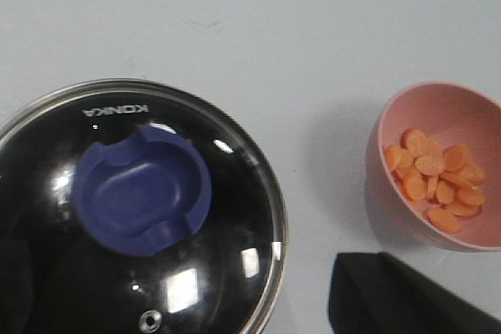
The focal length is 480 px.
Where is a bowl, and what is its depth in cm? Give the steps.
Location: (455, 115)
Edge pixels: (433, 82), (433, 245)
Apparent span = 245 − 82 = 163 px
True span ≈ 12.5 cm
Depth = focal length × true span / apparent span = 480 × 12.5 / 163 = 36.8 cm
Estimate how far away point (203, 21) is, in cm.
43.7
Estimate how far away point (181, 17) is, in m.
0.434
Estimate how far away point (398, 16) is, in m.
0.488
